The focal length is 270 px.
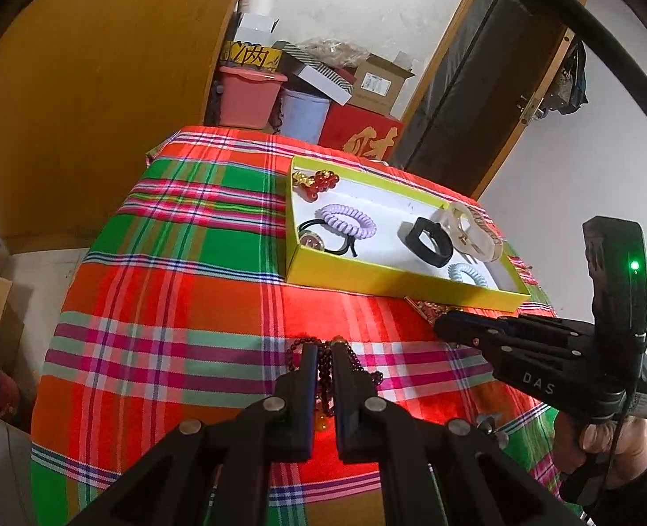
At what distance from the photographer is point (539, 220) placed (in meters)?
1.42

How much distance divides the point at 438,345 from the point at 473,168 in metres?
2.02

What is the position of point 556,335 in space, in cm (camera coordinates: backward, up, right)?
(-13.7, -4.9, 16.8)

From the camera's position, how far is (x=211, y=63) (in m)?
0.45

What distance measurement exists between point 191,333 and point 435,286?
181 mm

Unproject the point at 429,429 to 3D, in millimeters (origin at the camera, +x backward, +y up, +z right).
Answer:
(-67, -50, 32)

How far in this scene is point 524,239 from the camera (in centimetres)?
154.1

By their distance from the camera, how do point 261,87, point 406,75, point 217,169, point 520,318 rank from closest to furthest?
point 520,318 → point 217,169 → point 261,87 → point 406,75

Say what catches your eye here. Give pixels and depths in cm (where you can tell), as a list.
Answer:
- dark door (484, 81): 139.8 cm
- dark red bead bracelet (325, 364)
- yellow-rimmed white tray (396, 282): 19.9 cm

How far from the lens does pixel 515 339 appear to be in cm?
13.3

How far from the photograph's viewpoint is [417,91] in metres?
1.15

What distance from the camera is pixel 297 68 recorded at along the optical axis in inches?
30.11

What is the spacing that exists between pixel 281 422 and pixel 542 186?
6.844ft

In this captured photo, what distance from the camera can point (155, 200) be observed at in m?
0.20

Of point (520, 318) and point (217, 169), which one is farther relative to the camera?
point (217, 169)

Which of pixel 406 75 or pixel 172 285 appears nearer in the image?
pixel 172 285

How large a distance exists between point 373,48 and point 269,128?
23.00 inches

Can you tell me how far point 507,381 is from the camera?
112 mm
